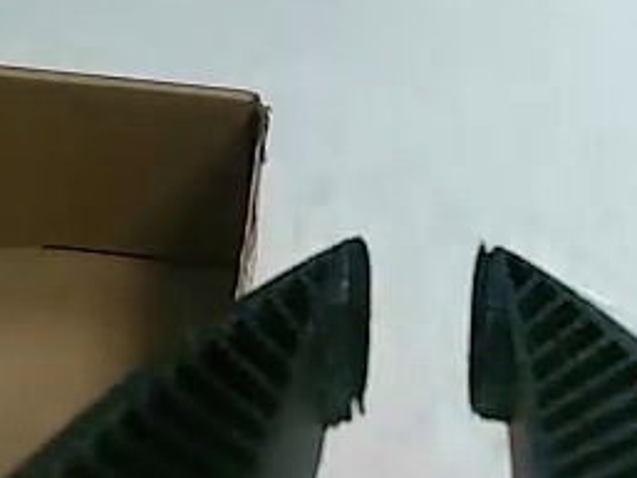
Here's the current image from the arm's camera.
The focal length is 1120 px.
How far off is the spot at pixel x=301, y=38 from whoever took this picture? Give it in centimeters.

Roughly 39.8 cm.

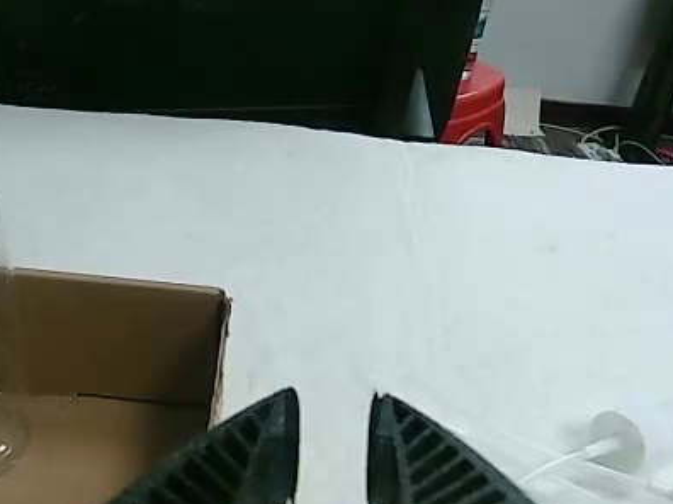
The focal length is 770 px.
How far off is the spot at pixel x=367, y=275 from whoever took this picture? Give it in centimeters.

Roughly 39.2 cm.

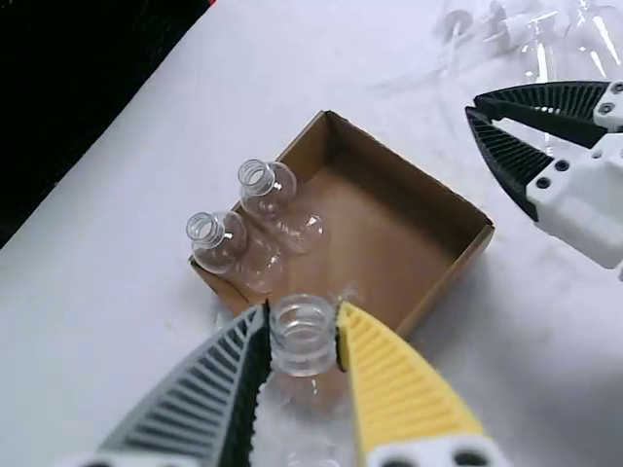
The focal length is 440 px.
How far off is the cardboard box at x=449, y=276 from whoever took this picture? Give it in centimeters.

Roughly 28.2 cm.

